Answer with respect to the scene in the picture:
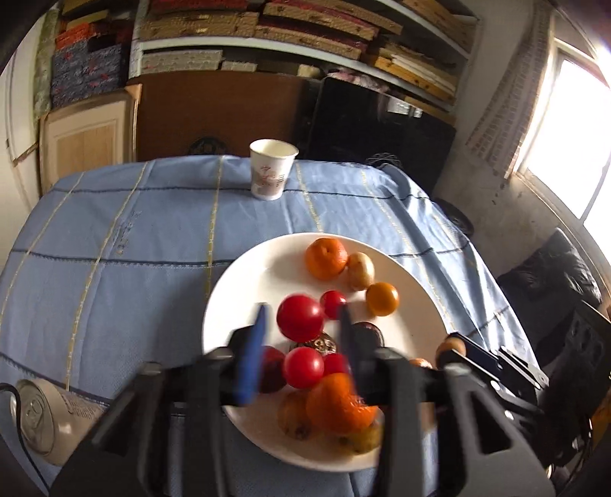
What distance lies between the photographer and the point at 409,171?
130.1 cm

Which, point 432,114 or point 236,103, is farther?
point 432,114

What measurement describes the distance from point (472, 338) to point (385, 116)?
1.17 m

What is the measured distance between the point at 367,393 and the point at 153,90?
1244 mm

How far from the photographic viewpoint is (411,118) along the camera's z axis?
1.07 metres

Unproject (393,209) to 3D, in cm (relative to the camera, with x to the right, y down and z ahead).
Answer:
(19.1, -8.8, 45.7)

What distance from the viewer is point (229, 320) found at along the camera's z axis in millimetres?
198

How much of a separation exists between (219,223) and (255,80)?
3.039 feet

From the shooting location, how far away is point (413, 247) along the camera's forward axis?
0.38 m

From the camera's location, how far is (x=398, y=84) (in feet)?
3.31

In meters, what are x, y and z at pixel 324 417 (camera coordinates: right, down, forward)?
(0.013, 0.095, 0.111)

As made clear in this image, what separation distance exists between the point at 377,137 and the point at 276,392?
4.185 ft

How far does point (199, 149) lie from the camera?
990 mm

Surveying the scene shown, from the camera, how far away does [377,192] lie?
49.5 cm

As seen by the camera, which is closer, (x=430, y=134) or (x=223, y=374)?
(x=223, y=374)

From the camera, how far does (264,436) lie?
5.00 inches

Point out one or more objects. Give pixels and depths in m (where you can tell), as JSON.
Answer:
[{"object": "drink can", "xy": [46, 421]}, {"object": "red tomato", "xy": [301, 317], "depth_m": 0.180}, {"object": "paper cup", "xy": [272, 168], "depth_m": 0.331}]

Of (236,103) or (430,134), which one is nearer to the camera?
(236,103)
